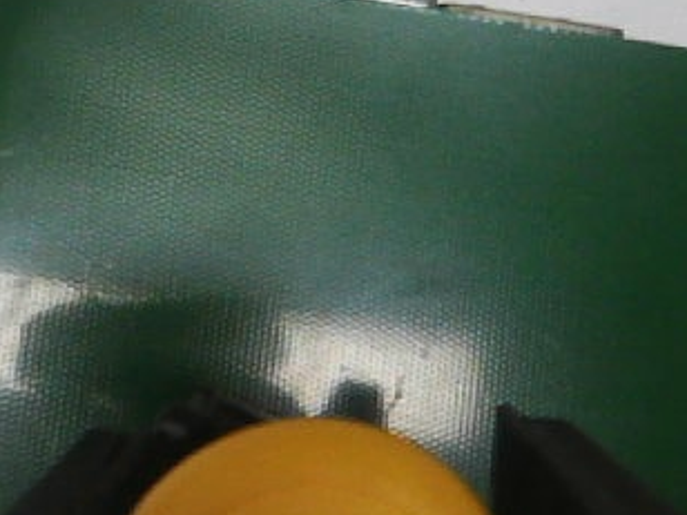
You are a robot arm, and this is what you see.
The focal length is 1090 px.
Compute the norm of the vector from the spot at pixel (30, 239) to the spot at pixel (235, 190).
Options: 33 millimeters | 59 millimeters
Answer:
33 millimeters
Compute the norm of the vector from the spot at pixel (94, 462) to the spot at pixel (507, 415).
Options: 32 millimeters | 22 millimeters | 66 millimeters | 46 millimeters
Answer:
46 millimeters
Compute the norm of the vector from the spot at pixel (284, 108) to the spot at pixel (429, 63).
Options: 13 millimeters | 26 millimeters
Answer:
26 millimeters
